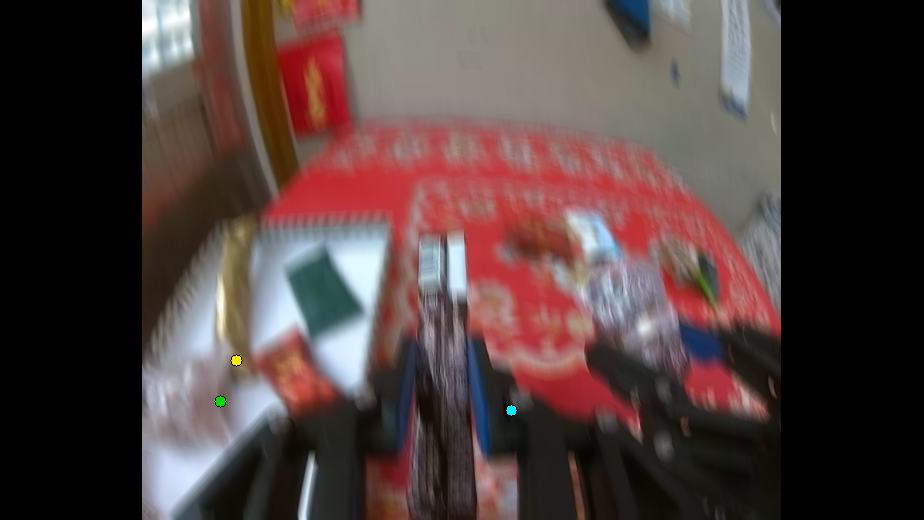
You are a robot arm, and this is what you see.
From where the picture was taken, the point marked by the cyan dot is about 74 mm away.
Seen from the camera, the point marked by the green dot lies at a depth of 135 mm.
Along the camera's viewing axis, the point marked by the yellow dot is 162 mm out.
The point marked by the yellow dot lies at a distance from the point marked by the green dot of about 38 mm.
